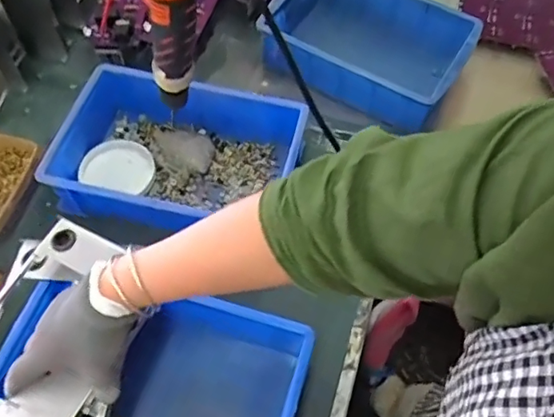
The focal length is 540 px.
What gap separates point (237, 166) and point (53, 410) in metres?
0.384

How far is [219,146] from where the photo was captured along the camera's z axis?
786 millimetres

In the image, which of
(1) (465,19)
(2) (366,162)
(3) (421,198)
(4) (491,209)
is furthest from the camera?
(1) (465,19)

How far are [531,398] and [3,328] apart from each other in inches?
20.84

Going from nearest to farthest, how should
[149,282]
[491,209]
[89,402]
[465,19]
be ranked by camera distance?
[491,209], [149,282], [89,402], [465,19]

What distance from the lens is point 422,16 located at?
2.641 ft

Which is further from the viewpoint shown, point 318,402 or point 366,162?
point 318,402

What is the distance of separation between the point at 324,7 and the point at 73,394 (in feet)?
2.111

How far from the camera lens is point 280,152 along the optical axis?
30.69 inches

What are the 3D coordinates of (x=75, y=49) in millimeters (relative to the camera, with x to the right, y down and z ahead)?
(-322, -255, 870)

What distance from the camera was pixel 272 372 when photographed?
61.0cm

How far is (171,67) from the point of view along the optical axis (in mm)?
526

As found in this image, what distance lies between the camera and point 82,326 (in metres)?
0.448

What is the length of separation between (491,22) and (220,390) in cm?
71.9

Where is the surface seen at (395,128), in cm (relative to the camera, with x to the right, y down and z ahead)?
(18.0, -12.2, 81.2)

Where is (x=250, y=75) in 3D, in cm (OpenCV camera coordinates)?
(-4.7, -24.0, 97.3)

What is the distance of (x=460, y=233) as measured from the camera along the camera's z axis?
0.941ft

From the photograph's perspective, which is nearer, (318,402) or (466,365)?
(466,365)

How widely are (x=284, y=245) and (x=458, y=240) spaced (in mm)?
140

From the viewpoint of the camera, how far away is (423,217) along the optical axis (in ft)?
0.982

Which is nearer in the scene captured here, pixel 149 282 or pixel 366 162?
pixel 366 162

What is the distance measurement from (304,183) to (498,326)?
0.164 metres

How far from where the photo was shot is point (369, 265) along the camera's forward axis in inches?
14.03
